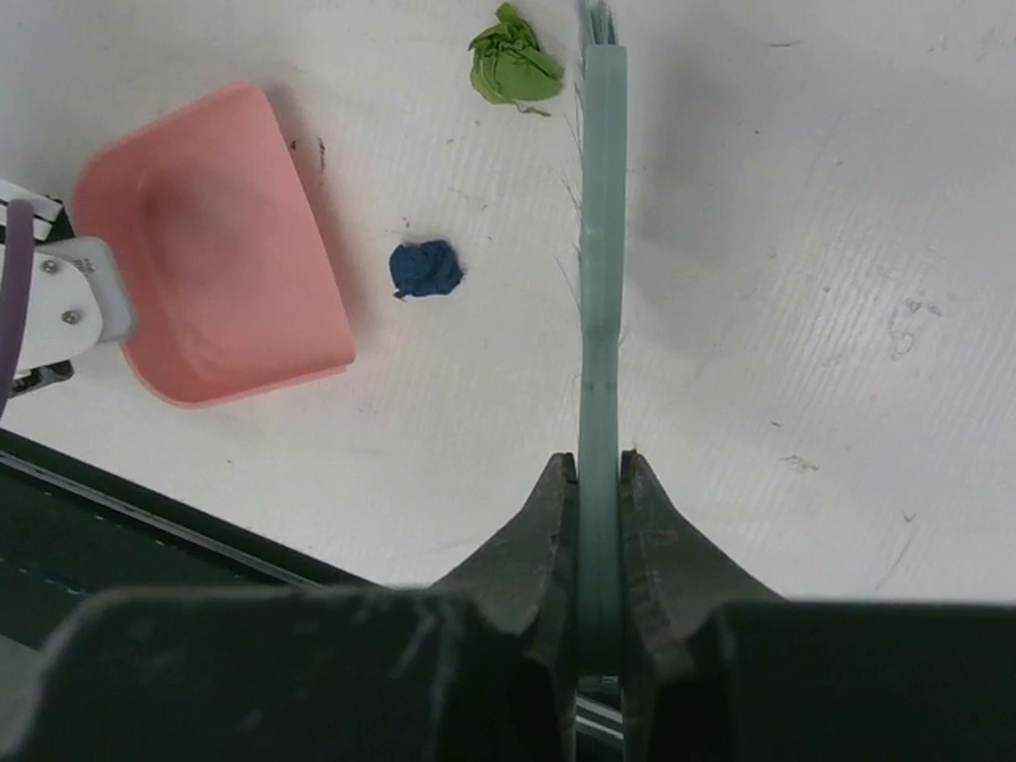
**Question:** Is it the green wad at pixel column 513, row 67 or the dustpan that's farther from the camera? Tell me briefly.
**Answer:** Probably the dustpan.

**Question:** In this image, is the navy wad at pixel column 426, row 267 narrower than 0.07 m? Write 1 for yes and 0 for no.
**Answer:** 1

